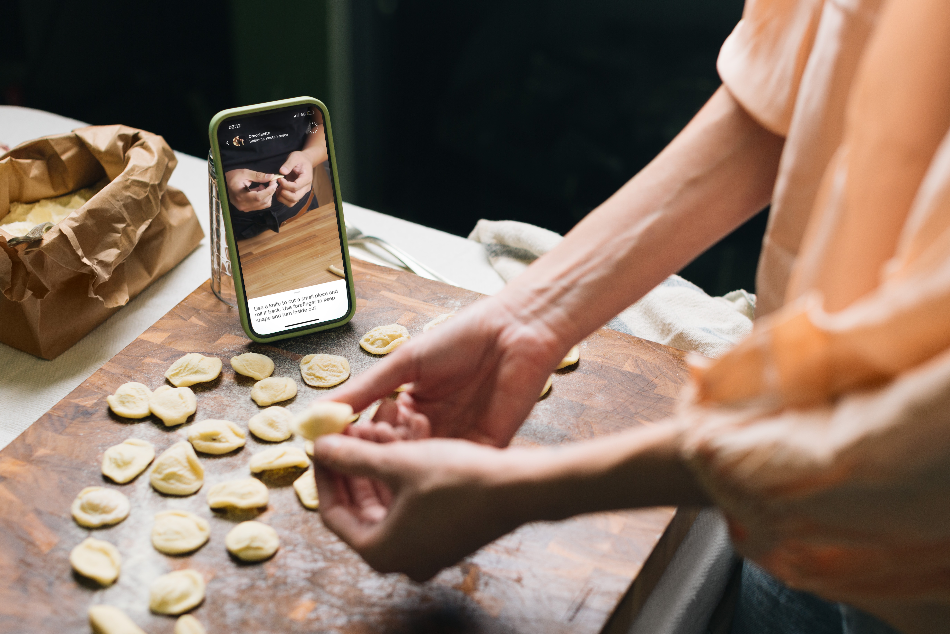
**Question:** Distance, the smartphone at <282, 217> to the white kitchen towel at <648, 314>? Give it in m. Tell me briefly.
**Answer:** Around 0.268 metres.

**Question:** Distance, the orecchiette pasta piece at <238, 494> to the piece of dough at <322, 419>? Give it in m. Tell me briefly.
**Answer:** Around 0.069 metres.

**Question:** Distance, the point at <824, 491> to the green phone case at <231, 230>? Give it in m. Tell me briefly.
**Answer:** Around 0.385 metres.

